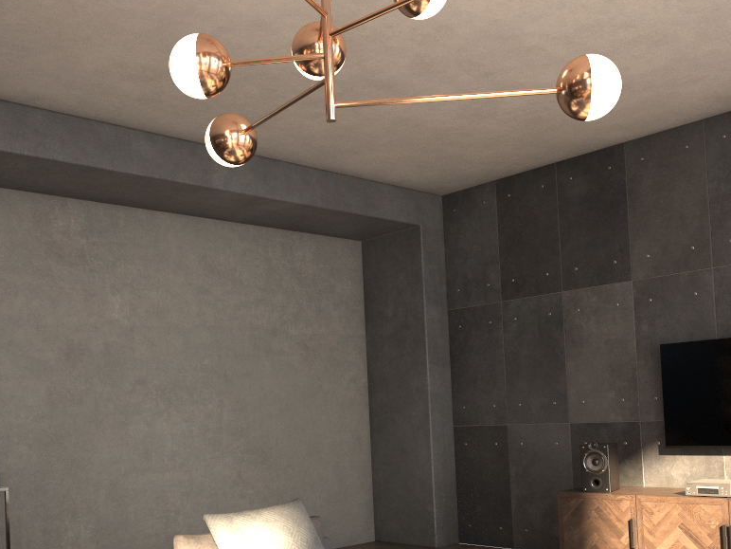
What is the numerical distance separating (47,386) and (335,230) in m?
2.84

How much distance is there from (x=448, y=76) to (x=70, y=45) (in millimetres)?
2044

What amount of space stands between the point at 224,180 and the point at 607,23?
273cm

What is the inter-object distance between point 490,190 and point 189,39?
4.82m

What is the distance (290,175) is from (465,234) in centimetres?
176

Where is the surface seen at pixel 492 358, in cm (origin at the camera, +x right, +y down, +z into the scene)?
(107, 71, 699)

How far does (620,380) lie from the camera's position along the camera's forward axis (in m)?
6.14

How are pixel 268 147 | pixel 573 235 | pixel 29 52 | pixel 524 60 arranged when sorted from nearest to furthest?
pixel 29 52 → pixel 524 60 → pixel 268 147 → pixel 573 235

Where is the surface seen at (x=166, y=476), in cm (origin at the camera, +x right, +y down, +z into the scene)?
(-148, 149, 604)

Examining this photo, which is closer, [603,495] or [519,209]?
[603,495]

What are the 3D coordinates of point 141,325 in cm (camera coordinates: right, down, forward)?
(-165, 37, 612)

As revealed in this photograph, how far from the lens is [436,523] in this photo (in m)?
6.91

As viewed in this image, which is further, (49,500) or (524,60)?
(49,500)

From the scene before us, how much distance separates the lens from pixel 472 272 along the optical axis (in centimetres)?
724

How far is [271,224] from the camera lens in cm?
699

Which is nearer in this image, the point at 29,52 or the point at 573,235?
the point at 29,52

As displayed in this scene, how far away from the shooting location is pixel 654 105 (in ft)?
18.4

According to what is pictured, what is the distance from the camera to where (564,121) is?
5.83 meters

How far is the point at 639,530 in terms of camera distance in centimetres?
535

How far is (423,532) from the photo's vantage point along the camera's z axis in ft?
22.9

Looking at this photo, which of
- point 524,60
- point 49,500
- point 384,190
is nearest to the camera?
point 524,60

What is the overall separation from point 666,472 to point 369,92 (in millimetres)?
3297

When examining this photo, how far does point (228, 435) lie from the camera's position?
21.3ft
